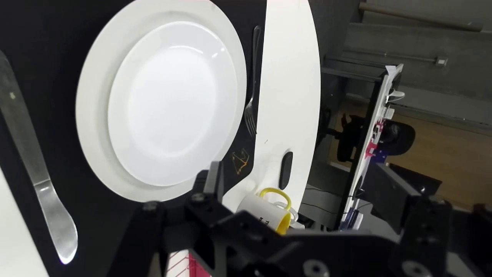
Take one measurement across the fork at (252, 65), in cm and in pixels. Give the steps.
Actual span ≈ 18.0 cm
Opposite edges: (249, 133), (254, 28)
Apparent span = sqrt((254 - 249)^2 + (133 - 28)^2) = 105 px
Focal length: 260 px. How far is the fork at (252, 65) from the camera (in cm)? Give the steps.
Distance = focal length * actual span / apparent span = 260 * 18.0 / 105 = 44.6 cm
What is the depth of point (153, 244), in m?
0.087
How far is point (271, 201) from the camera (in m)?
0.694
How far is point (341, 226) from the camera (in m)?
2.453
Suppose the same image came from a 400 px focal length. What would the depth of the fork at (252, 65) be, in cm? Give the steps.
Distance = focal length * actual span / apparent span = 400 * 18.0 / 105 = 68.6 cm
